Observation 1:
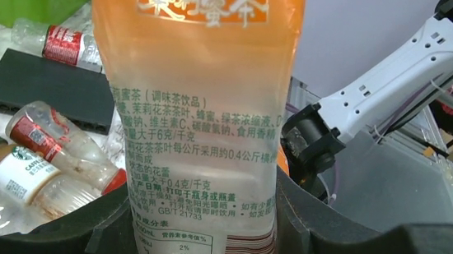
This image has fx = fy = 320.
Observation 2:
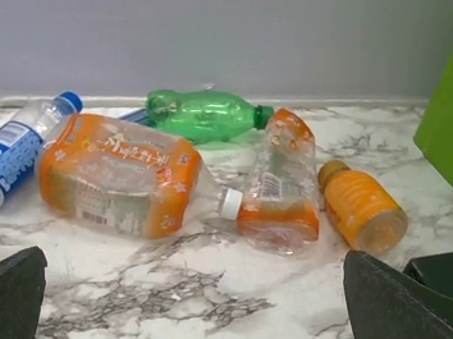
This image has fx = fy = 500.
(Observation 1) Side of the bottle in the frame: left.
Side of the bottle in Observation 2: right.
